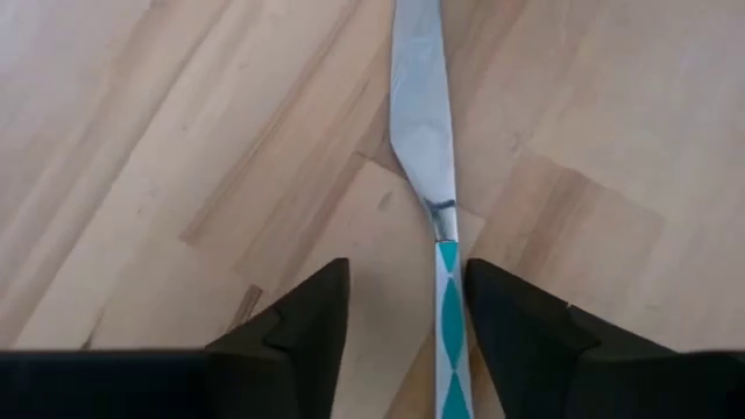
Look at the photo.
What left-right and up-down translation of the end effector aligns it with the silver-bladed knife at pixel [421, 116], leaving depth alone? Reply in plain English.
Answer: Approximately 4mm right and 44mm up.
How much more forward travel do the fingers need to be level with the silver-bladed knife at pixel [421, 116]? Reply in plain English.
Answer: It's 22mm.
